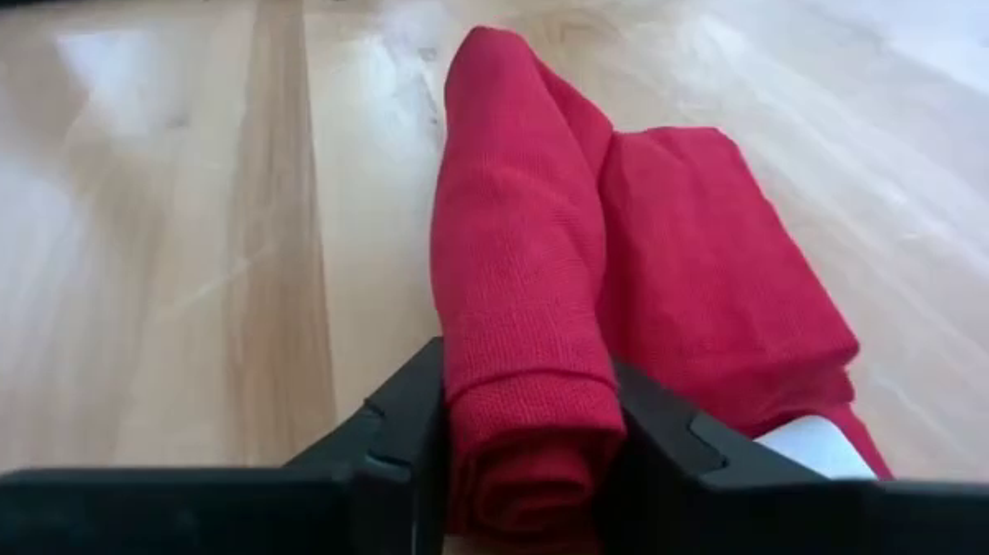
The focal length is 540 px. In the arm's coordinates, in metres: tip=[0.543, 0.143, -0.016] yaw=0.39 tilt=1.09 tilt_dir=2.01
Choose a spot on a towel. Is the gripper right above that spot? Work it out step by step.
Towel: pixel (582, 217)
Going straight down, the gripper lands at: (517, 355)
Gap right in the picture ≈ 0.014 m
Gap up in the picture ≈ 0.013 m
Picture right, in the arm's axes = (cos(yaw), sin(yaw)) = (cos(0.39), sin(0.39)) = (0.925, 0.380)
Picture up, in the arm's axes = (-sin(yaw), cos(yaw)) = (-0.380, 0.925)
Move = gap right × picture right + gap up × picture up = 0.014 × (0.925, 0.380) + 0.013 × (-0.380, 0.925) = (0.008, 0.017) m
New position = tip + move = (0.543, 0.143) + (0.008, 0.017) = (0.551, 0.160) m
Distance to move = √(0.008² + 0.017²) = 0.019 m
Lined up (within 0.02 m)? 0.019 < 0.02, so yes
